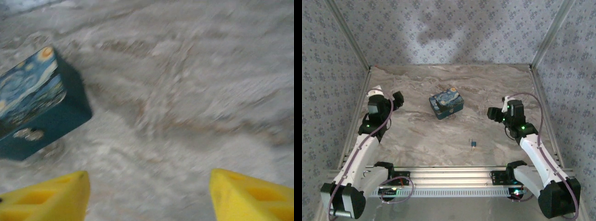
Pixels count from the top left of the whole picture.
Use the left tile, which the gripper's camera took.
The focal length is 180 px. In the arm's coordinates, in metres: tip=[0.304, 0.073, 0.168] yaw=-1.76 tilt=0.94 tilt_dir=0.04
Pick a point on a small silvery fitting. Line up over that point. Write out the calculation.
Small silvery fitting: at (28, 134)
Spot straight below the gripper: (186, 190)
Error right in the image ≈ -0.216 m
Error up in the image ≈ 0.081 m
Image right, in the arm's axes = (cos(yaw), sin(yaw)) = (cos(-1.76), sin(-1.76)) = (-0.188, -0.982)
Image up, in the arm's axes = (-sin(yaw), cos(yaw)) = (0.982, -0.188)
Move = error right · image right + error up · image up = -0.216 · (-0.188, -0.982) + 0.081 · (0.982, -0.188) = (0.120, 0.197) m
Goal = tip + move = (0.304, 0.073) + (0.120, 0.197) = (0.424, 0.270) m
Distance to move = √(0.120² + 0.197²) = 0.231 m
Lined up before the move (within 0.02 m)? 0.231 ≥ 0.02, so no
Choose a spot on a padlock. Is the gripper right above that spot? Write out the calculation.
Padlock: at (32, 103)
Spot straight below the gripper: (186, 190)
Error right in the image ≈ -0.198 m
Error up in the image ≈ 0.119 m
Image right, in the arm's axes = (cos(yaw), sin(yaw)) = (cos(-1.76), sin(-1.76)) = (-0.188, -0.982)
Image up, in the arm's axes = (-sin(yaw), cos(yaw)) = (0.982, -0.188)
Move = error right · image right + error up · image up = -0.198 · (-0.188, -0.982) + 0.119 · (0.982, -0.188) = (0.154, 0.172) m
Goal = tip + move = (0.304, 0.073) + (0.154, 0.172) = (0.458, 0.245) m
Distance to move = √(0.154² + 0.172²) = 0.231 m
Lined up (within 0.02 m)? 0.231 ≥ 0.02, so no
